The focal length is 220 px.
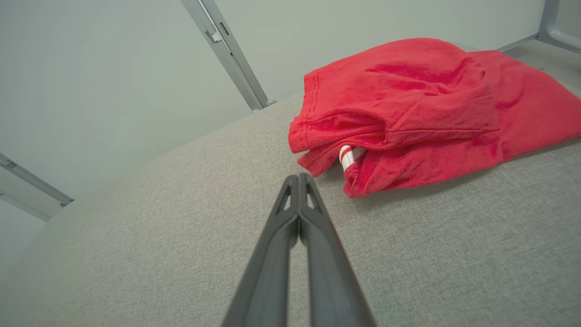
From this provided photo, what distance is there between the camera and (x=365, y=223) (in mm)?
187

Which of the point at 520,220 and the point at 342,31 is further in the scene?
the point at 342,31

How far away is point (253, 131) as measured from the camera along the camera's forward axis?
14.17 inches

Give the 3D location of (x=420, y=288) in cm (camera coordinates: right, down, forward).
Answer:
(8.8, 8.4, 14.6)

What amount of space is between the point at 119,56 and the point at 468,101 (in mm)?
791

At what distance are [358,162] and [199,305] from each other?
0.620ft

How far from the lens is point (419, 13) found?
59.8 cm

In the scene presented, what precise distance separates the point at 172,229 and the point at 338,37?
630 mm

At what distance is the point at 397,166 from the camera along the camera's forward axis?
167 millimetres

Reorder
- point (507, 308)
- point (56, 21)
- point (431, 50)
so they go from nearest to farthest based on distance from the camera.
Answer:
1. point (507, 308)
2. point (431, 50)
3. point (56, 21)

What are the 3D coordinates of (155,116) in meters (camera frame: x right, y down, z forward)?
(-0.436, -0.151, 0.732)

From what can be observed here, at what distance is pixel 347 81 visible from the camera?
220mm

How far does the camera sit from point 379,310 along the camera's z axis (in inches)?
5.85

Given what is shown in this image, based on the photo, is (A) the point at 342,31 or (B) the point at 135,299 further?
(A) the point at 342,31

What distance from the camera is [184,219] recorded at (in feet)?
0.93

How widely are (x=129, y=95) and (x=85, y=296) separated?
598 mm

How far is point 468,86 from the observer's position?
0.17 meters

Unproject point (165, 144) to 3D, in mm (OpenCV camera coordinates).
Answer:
(-440, -64, 804)

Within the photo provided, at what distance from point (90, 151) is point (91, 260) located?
2.168ft

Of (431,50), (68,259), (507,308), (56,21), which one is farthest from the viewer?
(56,21)

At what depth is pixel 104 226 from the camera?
368 millimetres

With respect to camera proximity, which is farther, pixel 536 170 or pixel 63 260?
pixel 63 260

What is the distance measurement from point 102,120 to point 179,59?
13.73 inches
